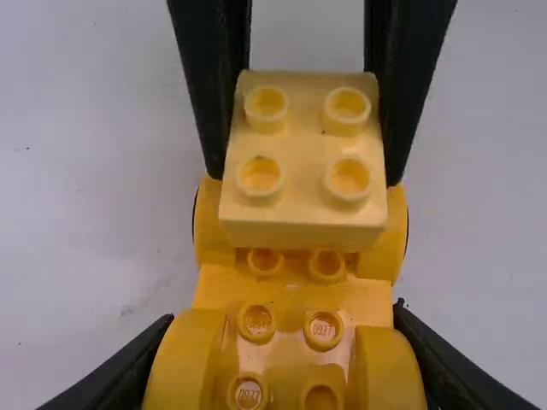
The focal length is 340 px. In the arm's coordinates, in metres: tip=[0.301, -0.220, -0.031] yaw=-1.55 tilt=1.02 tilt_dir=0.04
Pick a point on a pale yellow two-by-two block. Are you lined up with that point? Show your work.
Pale yellow two-by-two block: at (303, 163)
Going straight down, the gripper lands at: (282, 329)
Gap right in the picture ≈ 0.006 m
Gap up in the picture ≈ 0.023 m
Picture right, in the arm's axes = (cos(yaw), sin(yaw)) = (cos(-1.55), sin(-1.55)) = (0.021, -1.000)
Picture up, in the arm's axes = (-sin(yaw), cos(yaw)) = (1.000, 0.021)
Move = gap right × picture right + gap up × picture up = 0.006 × (0.021, -1.000) + 0.023 × (1.000, 0.021) = (0.023, -0.006) m
New position = tip + move = (0.301, -0.220) + (0.023, -0.006) = (0.324, -0.226) m
Length of the move = √(0.023² + (-0.006)²) = 0.024 m
Lined up (within 0.02 m)? 0.024 ≥ 0.02, so no
